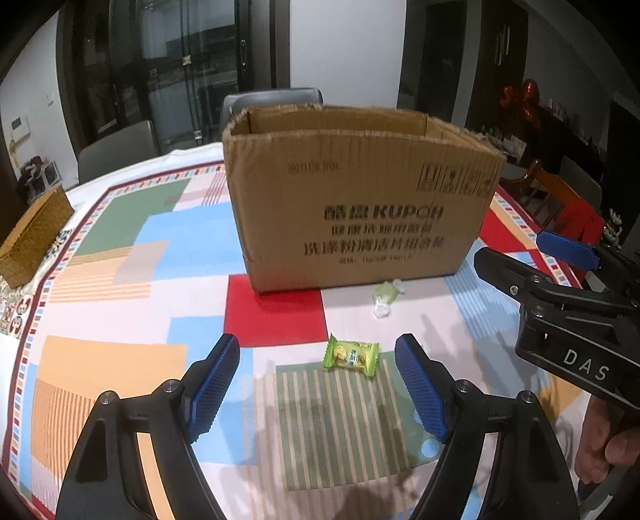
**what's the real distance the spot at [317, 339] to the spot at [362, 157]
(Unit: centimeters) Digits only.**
15.3

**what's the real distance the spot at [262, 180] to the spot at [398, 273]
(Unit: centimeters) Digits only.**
16.1

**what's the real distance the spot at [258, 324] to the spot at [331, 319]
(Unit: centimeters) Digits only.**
6.8

